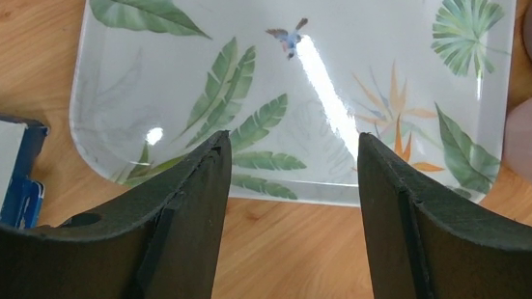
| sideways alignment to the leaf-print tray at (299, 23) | Right 0.3 centimeters. |
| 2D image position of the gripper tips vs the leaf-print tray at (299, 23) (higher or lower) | Lower. |
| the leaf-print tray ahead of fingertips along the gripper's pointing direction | 14.5 centimeters. |
